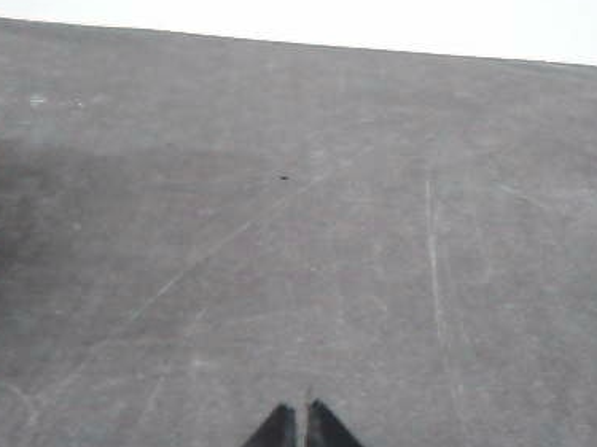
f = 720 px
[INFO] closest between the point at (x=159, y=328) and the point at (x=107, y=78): the point at (x=159, y=328)
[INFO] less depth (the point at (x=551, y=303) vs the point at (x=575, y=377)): the point at (x=575, y=377)
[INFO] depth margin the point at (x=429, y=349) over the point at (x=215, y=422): 0.05 m
